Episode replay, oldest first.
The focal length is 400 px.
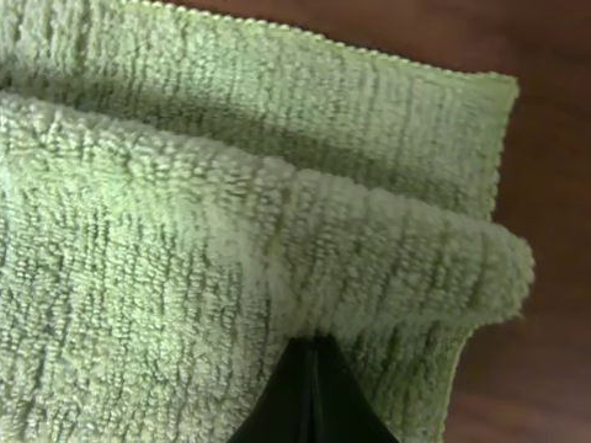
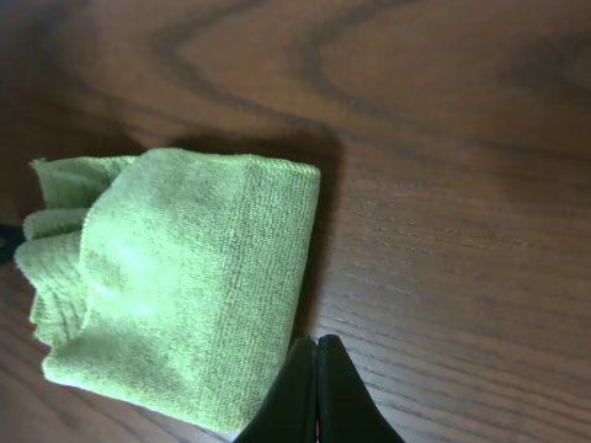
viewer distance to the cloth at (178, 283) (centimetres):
18.9
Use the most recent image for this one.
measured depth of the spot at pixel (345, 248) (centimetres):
19.7
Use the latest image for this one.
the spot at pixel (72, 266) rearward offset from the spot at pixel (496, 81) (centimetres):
5.4
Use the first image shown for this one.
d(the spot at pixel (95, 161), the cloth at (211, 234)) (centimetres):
2.9
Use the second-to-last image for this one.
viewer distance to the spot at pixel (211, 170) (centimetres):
8.5
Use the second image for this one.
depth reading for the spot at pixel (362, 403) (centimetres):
6.2
